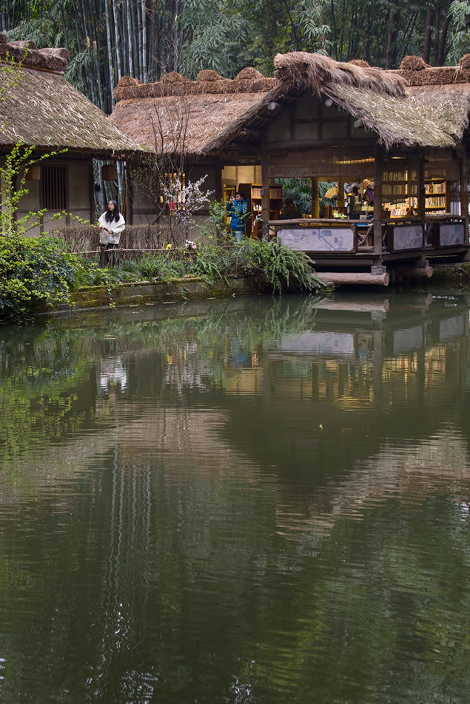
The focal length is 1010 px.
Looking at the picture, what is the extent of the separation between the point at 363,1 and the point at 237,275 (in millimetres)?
15343

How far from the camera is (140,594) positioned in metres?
4.28

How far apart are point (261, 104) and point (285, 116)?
5.47 ft

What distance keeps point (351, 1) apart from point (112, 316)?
19281 mm

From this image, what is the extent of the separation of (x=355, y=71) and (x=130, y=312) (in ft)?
23.5

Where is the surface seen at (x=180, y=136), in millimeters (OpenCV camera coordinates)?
(-1138, -4488, 20712)

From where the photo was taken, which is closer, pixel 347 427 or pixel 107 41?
pixel 347 427

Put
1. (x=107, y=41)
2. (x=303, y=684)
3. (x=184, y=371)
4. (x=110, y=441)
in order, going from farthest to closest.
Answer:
(x=107, y=41) → (x=184, y=371) → (x=110, y=441) → (x=303, y=684)

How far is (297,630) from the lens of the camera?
3928 millimetres

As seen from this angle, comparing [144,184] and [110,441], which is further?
[144,184]

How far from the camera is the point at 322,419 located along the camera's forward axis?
25.1 feet

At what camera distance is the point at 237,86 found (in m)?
22.2

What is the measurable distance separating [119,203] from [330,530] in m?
18.1

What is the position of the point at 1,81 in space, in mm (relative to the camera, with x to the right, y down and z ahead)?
(-3949, -4579, 16717)

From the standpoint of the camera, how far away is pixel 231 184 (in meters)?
24.2

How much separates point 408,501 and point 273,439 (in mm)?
1589

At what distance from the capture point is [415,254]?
2089 centimetres

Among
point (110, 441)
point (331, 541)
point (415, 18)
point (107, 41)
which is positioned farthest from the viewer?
point (415, 18)

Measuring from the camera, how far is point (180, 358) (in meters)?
10.7

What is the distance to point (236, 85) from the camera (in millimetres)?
22212

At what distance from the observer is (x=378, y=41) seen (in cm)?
3212

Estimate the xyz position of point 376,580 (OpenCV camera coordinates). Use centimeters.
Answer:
(61, 98, 444)

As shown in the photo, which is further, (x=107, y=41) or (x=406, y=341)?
(x=107, y=41)
